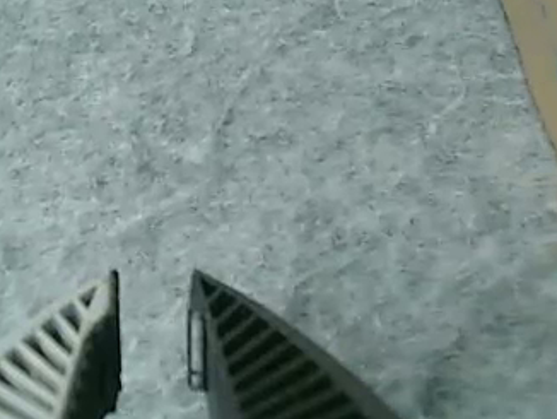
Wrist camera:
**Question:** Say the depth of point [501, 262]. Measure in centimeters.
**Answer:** 23.5cm

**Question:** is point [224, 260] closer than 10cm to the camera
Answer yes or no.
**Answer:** no

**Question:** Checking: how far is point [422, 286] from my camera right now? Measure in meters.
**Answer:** 0.232m

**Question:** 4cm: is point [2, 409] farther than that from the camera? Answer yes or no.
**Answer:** yes

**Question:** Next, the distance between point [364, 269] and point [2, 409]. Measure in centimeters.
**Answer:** 15.2cm

